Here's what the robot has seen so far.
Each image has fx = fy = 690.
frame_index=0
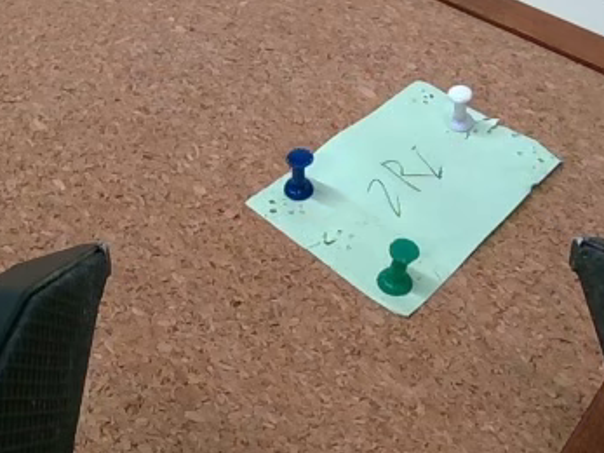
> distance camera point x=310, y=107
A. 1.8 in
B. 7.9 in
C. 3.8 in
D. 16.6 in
B.
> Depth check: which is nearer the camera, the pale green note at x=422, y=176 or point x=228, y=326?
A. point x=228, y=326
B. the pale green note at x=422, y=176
A.
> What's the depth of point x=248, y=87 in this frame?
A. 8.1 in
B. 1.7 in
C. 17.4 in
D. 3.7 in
A.
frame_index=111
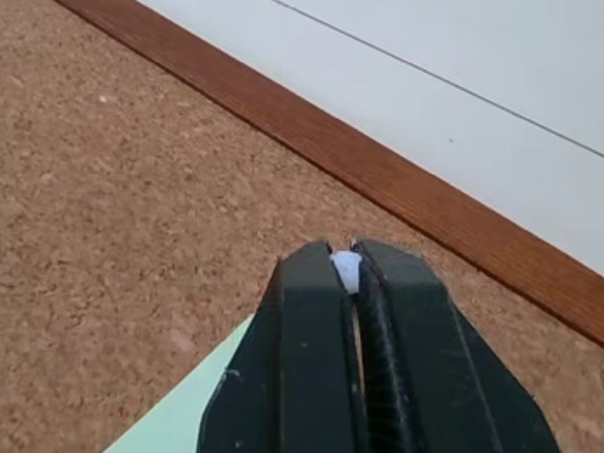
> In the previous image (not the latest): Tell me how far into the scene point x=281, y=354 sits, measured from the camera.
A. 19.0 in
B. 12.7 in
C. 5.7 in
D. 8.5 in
C.
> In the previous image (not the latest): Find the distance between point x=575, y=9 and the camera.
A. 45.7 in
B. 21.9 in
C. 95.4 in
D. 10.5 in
D.
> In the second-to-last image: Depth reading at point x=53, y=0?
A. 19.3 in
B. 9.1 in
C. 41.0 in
B.
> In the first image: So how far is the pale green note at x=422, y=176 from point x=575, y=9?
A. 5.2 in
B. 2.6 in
A.
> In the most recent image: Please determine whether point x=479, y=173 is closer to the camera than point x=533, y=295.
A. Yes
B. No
B.
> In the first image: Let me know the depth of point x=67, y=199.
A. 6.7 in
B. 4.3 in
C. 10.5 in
A.
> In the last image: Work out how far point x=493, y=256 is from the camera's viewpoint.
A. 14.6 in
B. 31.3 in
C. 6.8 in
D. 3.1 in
C.
